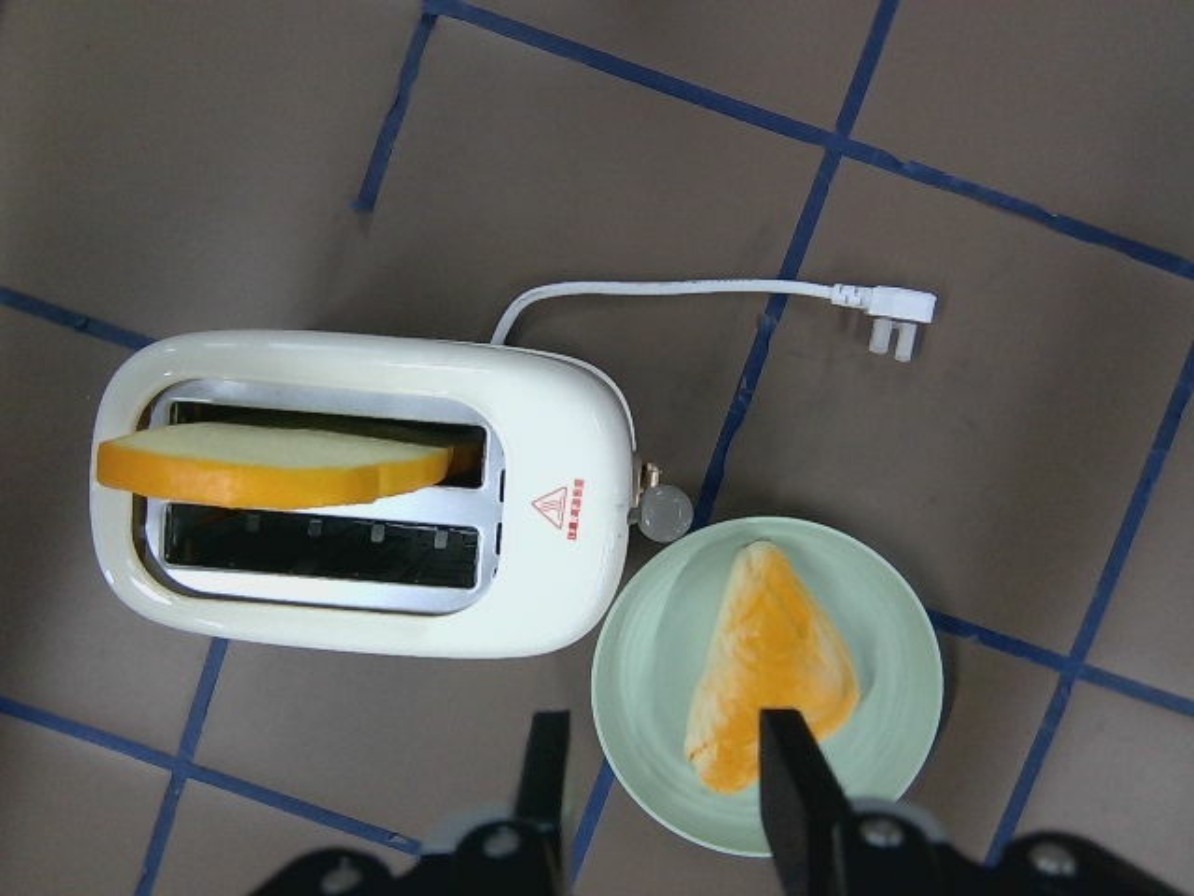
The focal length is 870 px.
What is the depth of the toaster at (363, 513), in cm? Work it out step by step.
Real span ≈ 12.9 cm
Edge pixels: (354, 651), (376, 336)
Apparent span = √((376 − 354)² + (651 − 336)²) = 316 px
Distance from the camera = focal length × real span / apparent span = 870 × 12.9 / 316 = 35.5 cm
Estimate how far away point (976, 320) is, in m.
0.491
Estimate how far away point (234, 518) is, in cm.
37.5
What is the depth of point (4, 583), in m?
0.519
